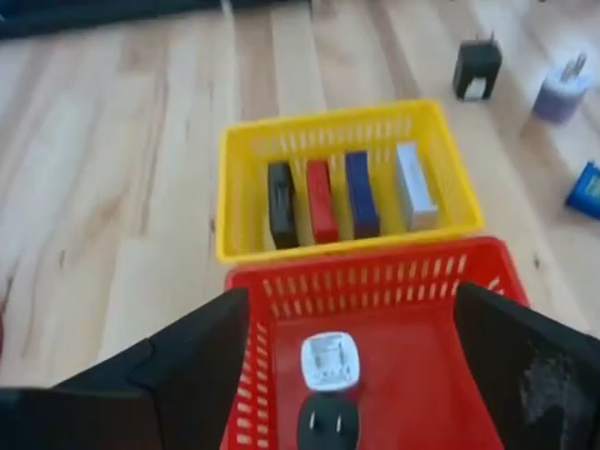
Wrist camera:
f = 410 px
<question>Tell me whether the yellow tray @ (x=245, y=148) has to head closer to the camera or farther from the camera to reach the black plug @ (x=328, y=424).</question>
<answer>closer</answer>
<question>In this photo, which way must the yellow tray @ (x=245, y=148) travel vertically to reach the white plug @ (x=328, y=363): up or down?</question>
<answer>down</answer>
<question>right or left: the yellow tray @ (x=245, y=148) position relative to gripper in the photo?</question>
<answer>left</answer>
